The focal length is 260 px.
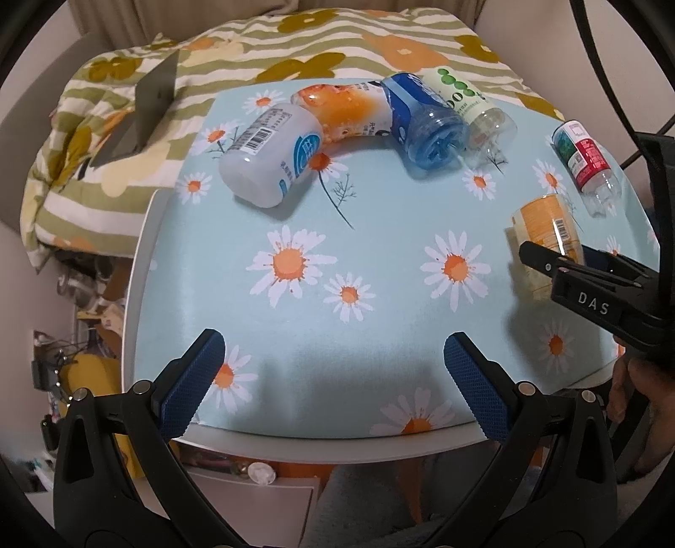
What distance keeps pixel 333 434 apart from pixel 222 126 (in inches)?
12.73

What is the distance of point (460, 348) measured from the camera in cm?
9.5

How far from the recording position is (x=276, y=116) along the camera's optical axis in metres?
0.178

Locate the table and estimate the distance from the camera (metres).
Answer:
[143,253], 0.166 metres

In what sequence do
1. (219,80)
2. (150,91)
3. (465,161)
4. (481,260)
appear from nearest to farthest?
(481,260) → (465,161) → (150,91) → (219,80)

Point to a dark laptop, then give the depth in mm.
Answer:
[143, 114], 443 mm

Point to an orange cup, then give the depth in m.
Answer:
(343,110), 0.195 m

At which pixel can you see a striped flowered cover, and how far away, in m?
(295,47), 0.653 m

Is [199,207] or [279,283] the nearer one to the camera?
[279,283]

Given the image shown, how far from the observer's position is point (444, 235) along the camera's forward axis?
20.5cm

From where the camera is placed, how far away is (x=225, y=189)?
22.2 cm

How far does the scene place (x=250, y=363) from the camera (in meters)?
0.169

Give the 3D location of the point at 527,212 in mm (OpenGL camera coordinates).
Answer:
(153, 36, -164)

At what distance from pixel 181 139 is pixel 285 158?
52.4 centimetres

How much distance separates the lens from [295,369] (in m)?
0.168

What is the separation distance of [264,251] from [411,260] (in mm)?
115

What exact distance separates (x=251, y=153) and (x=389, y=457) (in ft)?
0.693

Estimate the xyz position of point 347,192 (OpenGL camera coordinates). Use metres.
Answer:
(0.011, 0.057, -0.219)

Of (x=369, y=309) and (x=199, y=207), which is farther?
(x=199, y=207)

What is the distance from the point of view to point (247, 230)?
207 mm

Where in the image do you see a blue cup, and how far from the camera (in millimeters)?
[425, 127], 181 millimeters

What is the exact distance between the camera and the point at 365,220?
8.25 inches

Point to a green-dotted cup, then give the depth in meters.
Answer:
[468,106], 0.195 meters
